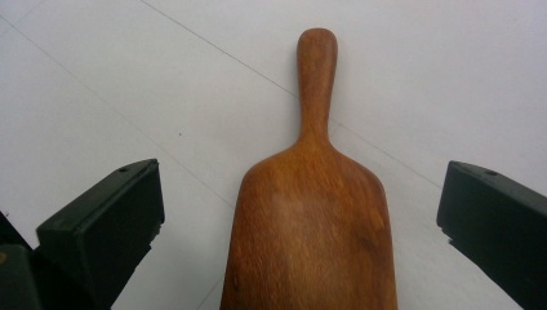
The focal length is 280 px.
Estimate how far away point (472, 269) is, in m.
0.166
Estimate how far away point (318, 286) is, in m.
0.127
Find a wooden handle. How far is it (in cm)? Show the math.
Pixel: (318, 48)
Edge pixels: (299, 83), (332, 86)
Apparent span = sqrt((332 - 299)^2 + (86 - 83)^2) = 33 px
Physical span ≈ 2.2 cm
Distance from the camera = focal length * physical span / apparent span = 280 * 2.2 / 33 = 18.7 cm
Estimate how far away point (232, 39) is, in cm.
23.5
